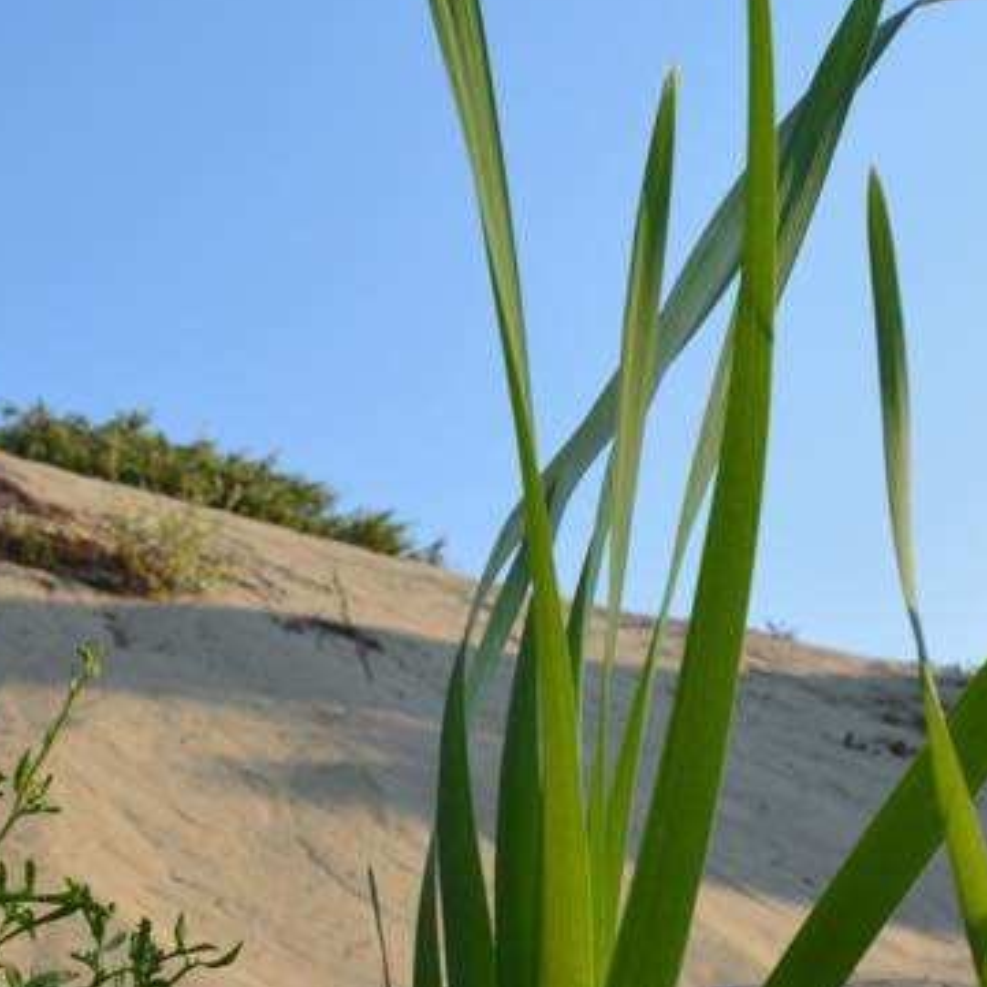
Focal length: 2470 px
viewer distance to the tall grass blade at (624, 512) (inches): 29.1
